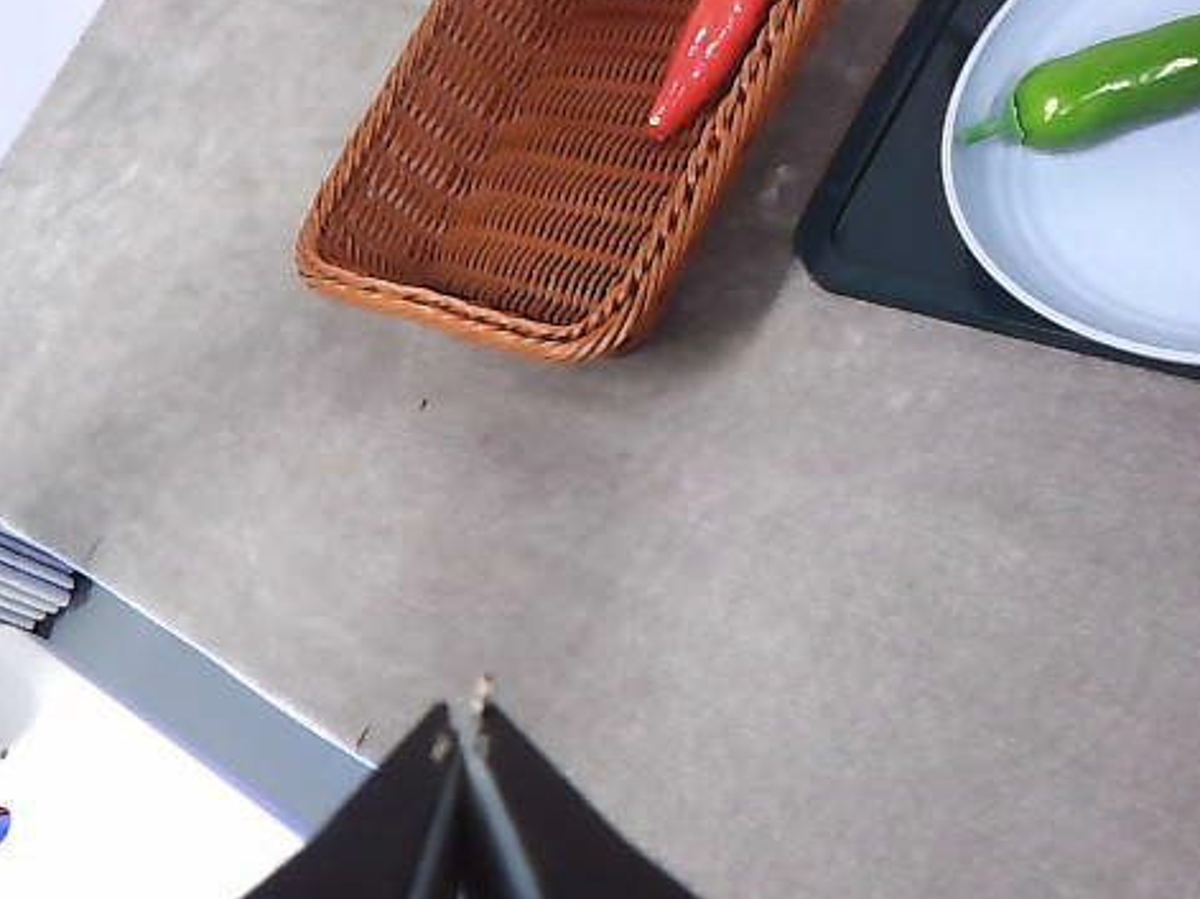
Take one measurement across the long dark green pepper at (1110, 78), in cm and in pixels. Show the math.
Physical size ≈ 3.0 cm
Edges: (1099, 45), (1127, 130)
Size in the image = √((1127 − 1099)² + (130 − 45)²) = 89 px
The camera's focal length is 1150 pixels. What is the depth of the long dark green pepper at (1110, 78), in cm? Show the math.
Distance from the camera = focal length × physical size ÷ size in the image = 1150 × 3.0 ÷ 89 = 38.8 cm
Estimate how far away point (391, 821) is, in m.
0.099
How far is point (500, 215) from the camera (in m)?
0.540
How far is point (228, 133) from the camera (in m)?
0.701
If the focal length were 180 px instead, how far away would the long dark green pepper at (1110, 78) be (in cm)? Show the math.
Distance from the camera = focal length × physical size ÷ size in the image = 180 × 3.0 ÷ 89 = 6.1 cm
